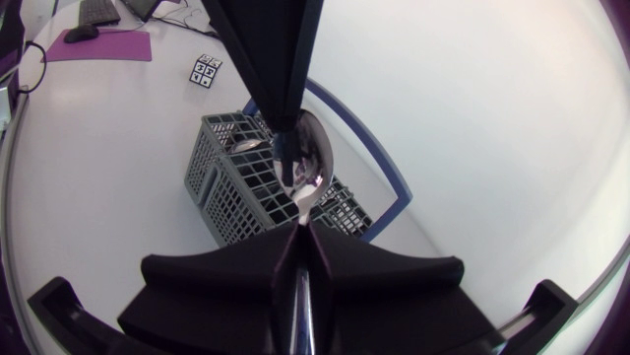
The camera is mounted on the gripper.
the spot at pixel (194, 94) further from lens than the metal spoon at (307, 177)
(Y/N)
Y
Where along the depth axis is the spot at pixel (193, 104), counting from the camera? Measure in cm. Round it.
43 cm, roughly.
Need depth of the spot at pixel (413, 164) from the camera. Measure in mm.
Estimated at 662 mm.
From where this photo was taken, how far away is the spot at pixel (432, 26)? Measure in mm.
Roughly 534 mm from the viewpoint.
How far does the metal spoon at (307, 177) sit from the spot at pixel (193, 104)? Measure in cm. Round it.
Around 44 cm, point to point.
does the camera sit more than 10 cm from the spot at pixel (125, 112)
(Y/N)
Y
